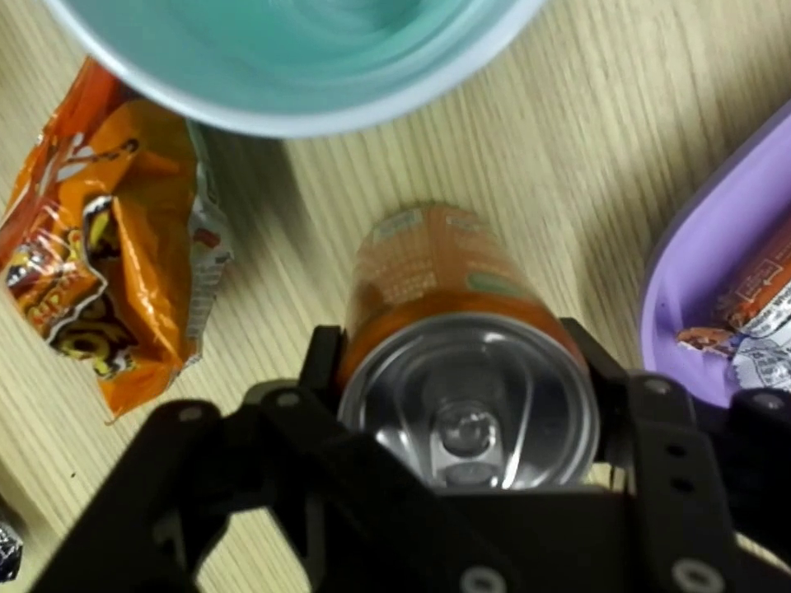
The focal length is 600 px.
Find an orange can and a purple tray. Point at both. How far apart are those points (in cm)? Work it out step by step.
Orange can: pixel (464, 380), depth ≈ 13.1 cm
Purple tray: pixel (739, 207), depth ≈ 20.2 cm
Gap in the image plane ≈ 11.8 cm
Depth gap = 20.2 - 13.1 = 7.1 cm
Distance = sqrt(gap in the image plane^2 + depth gap^2) = sqrt(11.8^2 + 7.1^2) = 13.8 cm
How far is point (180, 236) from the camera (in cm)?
17.4
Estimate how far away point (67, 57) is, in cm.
21.3
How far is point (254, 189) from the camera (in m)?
0.22
